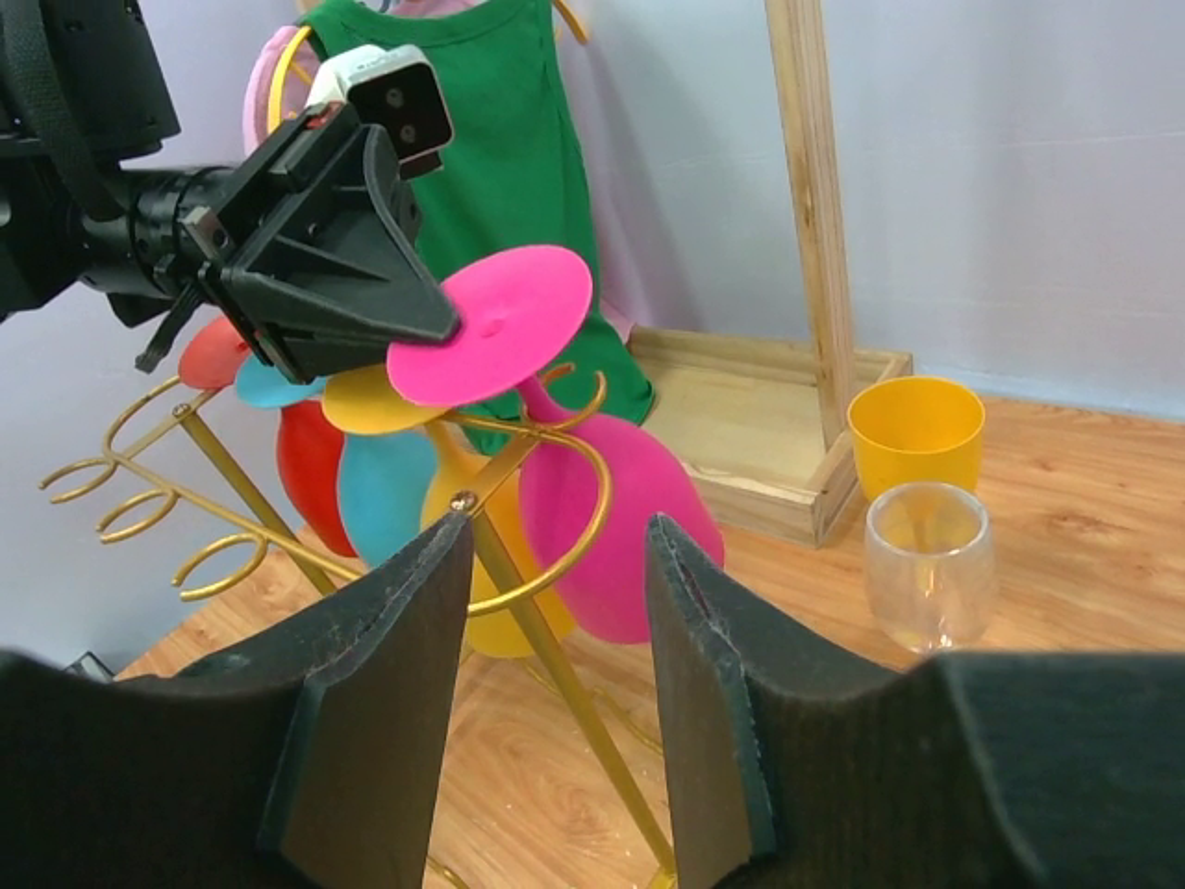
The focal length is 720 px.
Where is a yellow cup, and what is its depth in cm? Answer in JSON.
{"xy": [915, 425], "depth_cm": 50.1}
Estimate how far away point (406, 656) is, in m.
0.10
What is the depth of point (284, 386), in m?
0.34
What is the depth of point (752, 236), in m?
0.80
